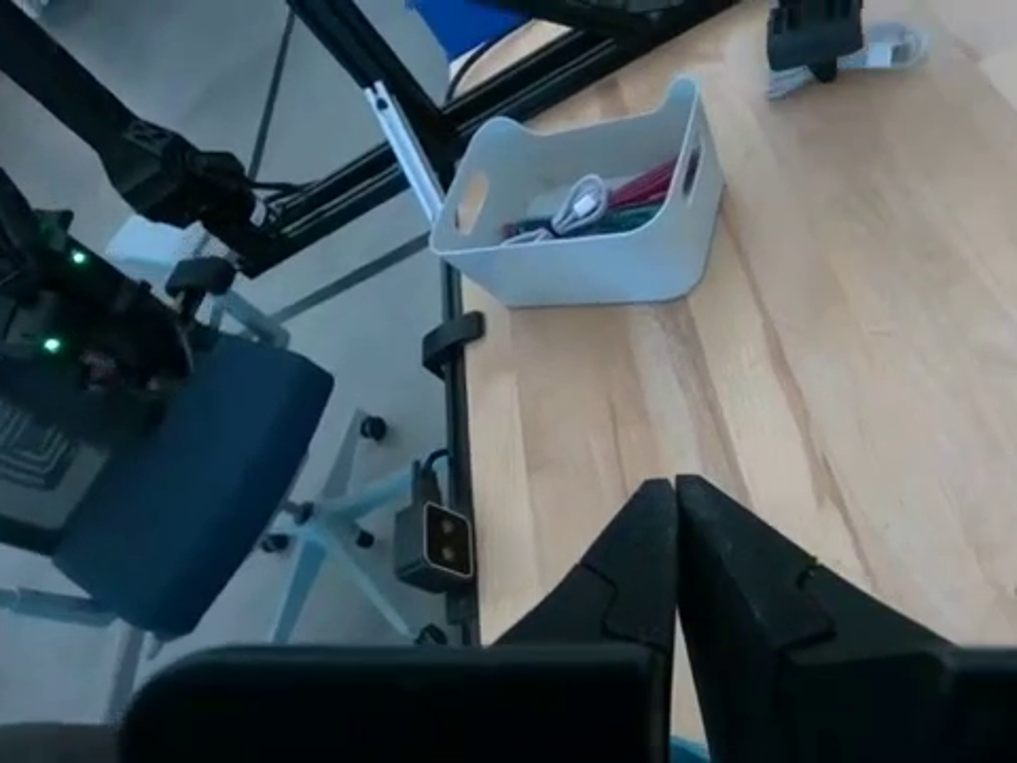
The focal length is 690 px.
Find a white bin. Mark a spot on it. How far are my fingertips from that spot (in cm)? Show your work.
Where the fingertips would meet: pixel (668, 502), depth ~ 10.9 cm
White bin: pixel (638, 265), depth ~ 45.0 cm
Ahead = object depth - fingertip depth = 45.0 - 10.9 = 34.1 cm
Right of the fingertips ~ 1.4 cm
Down from the fingertips ~ -9.8 cm
Straight-line distance = sqrt(ahead**2 + right**2 + down**2) = sqrt(34.1**2 + 1.4**2 + (-9.8)**2) = 35.5 cm
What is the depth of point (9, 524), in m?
1.188
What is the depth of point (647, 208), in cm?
50.7
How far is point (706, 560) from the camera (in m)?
0.080
